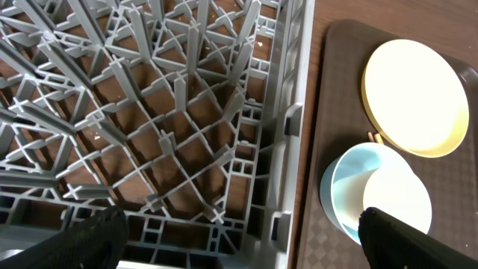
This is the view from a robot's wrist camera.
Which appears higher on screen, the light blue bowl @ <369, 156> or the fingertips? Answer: the light blue bowl @ <369, 156>
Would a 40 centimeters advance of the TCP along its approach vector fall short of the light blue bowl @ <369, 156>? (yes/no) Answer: no
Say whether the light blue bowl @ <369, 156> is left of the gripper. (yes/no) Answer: no
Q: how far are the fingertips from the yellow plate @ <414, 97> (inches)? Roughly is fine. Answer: 16 inches
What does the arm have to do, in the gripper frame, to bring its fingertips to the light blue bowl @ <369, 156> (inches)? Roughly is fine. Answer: 6 inches to the right, 3 inches down, 7 inches forward
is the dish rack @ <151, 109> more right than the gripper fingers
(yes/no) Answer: no
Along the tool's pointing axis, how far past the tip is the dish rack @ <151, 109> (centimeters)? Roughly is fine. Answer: 20 centimeters
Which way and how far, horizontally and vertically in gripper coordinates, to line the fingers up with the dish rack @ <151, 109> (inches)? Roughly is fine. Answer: 4 inches to the left, 1 inch down
